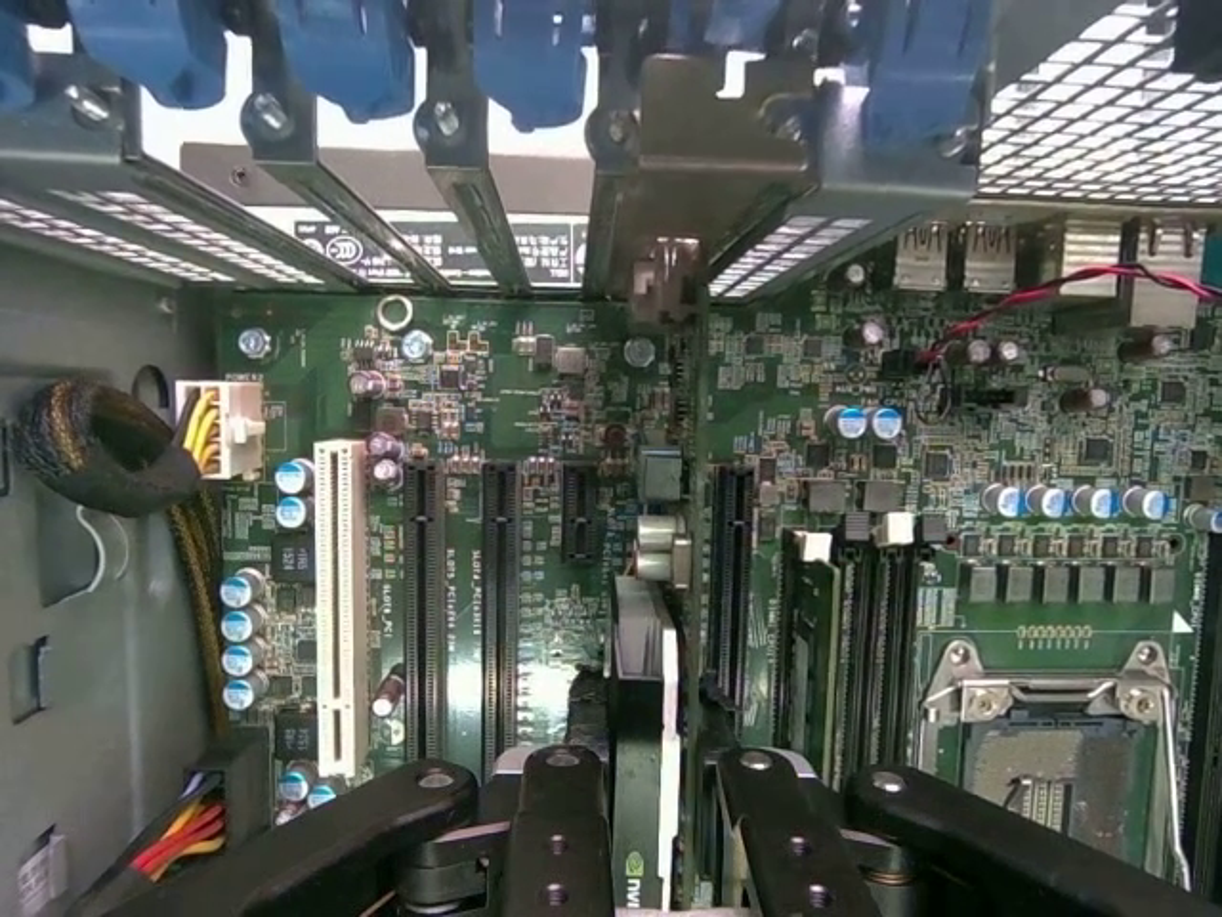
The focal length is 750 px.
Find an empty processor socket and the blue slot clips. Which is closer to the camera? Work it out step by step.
Empty processor socket: pixel (1060, 736), depth ≈ 21.3 cm
Blue slot clips: pixel (526, 48), depth ≈ 7.7 cm
Depths: 7.7 < 21.3
Answer: blue slot clips
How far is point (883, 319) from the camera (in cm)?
20.1
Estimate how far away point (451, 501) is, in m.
0.201
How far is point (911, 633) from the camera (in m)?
0.208
